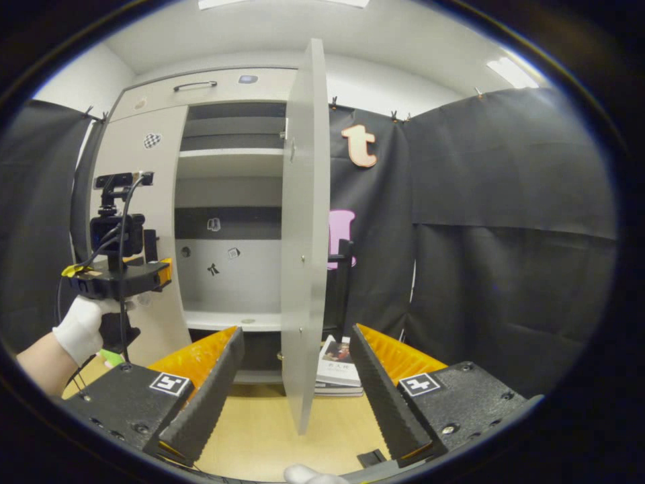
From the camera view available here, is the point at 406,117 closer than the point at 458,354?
No

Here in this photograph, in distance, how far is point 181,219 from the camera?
0.643 meters

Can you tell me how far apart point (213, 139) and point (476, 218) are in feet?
3.653

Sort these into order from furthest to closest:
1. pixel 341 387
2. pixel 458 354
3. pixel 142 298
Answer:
pixel 458 354 > pixel 341 387 > pixel 142 298

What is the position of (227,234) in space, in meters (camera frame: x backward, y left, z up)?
(-0.697, 0.328, 0.032)

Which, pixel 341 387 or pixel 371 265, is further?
pixel 371 265

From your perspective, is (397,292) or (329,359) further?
(397,292)

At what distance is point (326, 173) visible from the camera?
0.609ft

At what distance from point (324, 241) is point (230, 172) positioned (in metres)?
0.528

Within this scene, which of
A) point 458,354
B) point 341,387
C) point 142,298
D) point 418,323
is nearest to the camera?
point 142,298

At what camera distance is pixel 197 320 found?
0.476 meters

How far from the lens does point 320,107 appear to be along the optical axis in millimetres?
175

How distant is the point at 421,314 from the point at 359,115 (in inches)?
52.16

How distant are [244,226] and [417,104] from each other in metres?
1.512

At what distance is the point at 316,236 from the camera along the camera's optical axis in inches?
7.54

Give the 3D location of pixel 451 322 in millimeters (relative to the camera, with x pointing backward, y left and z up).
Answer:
(-898, -681, -453)

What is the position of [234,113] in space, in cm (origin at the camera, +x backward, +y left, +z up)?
(-43.7, 21.6, 38.7)

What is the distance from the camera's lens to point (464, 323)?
0.827 meters

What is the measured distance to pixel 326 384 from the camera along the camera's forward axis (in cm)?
53.9

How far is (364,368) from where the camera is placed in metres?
0.106

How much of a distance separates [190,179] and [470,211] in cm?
114.7

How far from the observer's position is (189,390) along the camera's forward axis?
5.5 cm

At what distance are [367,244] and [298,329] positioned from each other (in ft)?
2.858
